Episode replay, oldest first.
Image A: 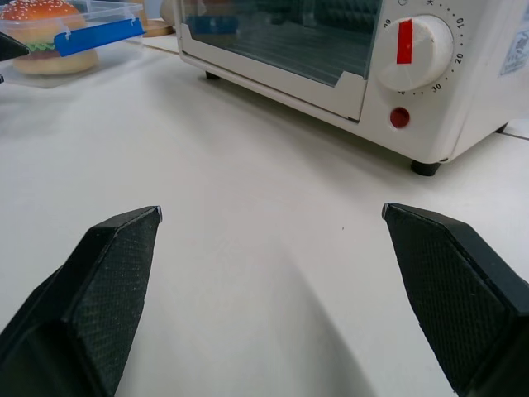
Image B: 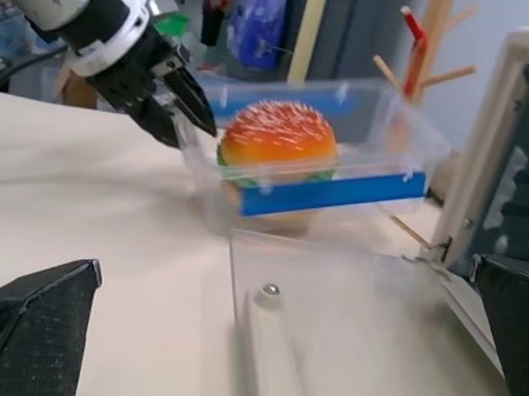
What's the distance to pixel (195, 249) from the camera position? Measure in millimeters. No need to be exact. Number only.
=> 373
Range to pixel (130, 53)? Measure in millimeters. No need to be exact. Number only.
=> 374
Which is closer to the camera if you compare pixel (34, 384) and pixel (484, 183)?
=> pixel (34, 384)
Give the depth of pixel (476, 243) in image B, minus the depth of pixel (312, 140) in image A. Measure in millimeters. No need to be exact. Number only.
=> 77
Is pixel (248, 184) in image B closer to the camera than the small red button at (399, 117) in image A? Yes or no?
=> No
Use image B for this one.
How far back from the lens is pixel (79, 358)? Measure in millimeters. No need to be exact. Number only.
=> 90
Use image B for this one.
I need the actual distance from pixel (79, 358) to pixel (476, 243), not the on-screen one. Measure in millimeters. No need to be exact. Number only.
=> 314
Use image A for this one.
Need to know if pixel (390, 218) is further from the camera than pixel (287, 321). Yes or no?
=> No
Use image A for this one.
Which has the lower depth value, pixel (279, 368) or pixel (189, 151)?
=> pixel (279, 368)
